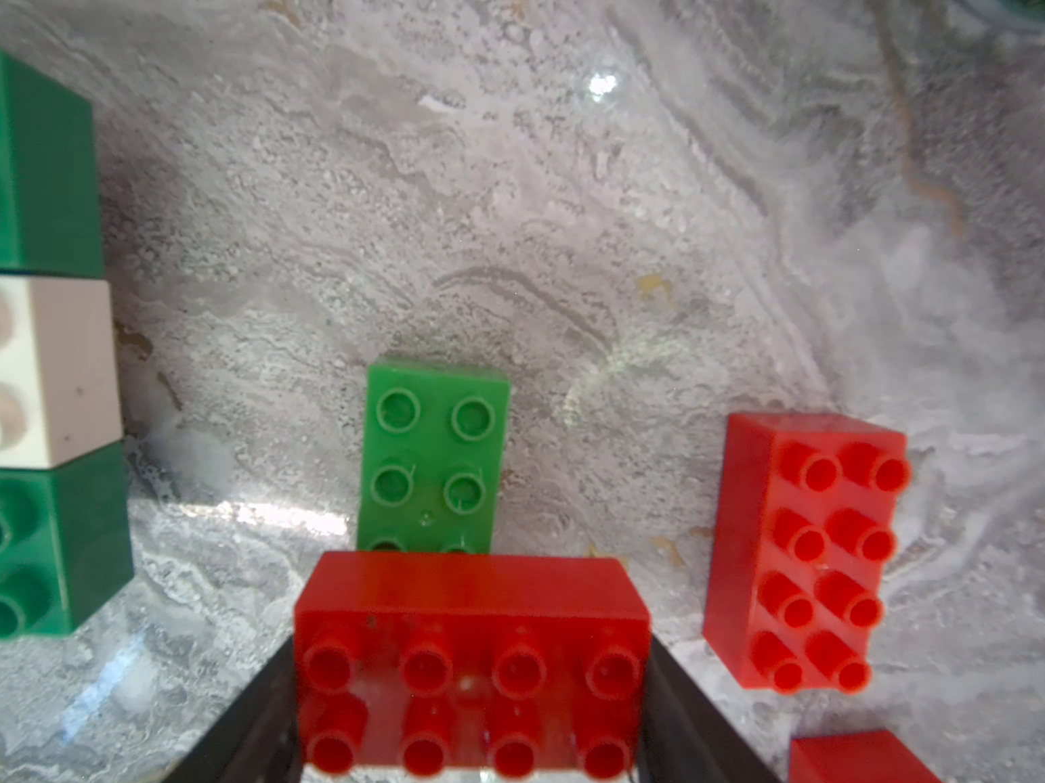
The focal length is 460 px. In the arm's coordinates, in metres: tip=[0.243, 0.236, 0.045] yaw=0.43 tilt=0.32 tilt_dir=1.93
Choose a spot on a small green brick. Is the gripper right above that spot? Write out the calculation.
Small green brick: at (434, 410)
Where the gripper would land: (467, 658)
Gap right in the picture ≈ -0.007 m
Gap up in the picture ≈ 0.046 m
Picture right, in the arm's axes = (cos(yaw), sin(yaw)) = (cos(0.43), sin(0.43)) = (0.909, 0.417)
Picture up, in the arm's axes = (-sin(yaw), cos(yaw)) = (-0.417, 0.909)
Move = gap right × picture right + gap up × picture up = -0.007 × (0.909, 0.417) + 0.046 × (-0.417, 0.909) = (-0.026, 0.039) m
Target = tip + move = (0.243, 0.236) + (-0.026, 0.039) = (0.217, 0.275) m
Length of the move = √((-0.026)² + 0.039²) = 0.047 m
Lined up (within 0.02 m)? 0.047 ≥ 0.02, so no
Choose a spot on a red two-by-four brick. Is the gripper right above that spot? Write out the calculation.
Red two-by-four brick: at (471, 661)
Where the gripper would land: (467, 658)
Gap right in the picture ≈ 0.001 m
Gap up in the picture ≈ 0.011 m
Picture right, in the arm's axes = (cos(yaw), sin(yaw)) = (cos(0.43), sin(0.43)) = (0.909, 0.417)
Picture up, in the arm's axes = (-sin(yaw), cos(yaw)) = (-0.417, 0.909)
Move = gap right × picture right + gap up × picture up = 0.001 × (0.909, 0.417) + 0.011 × (-0.417, 0.909) = (-0.004, 0.010) m
Target = tip + move = (0.243, 0.236) + (-0.004, 0.010) = (0.239, 0.246) m
Length of the move = √((-0.004)² + 0.010²) = 0.011 m
Lined up (within 0.02 m)? 0.011 < 0.02, so yes
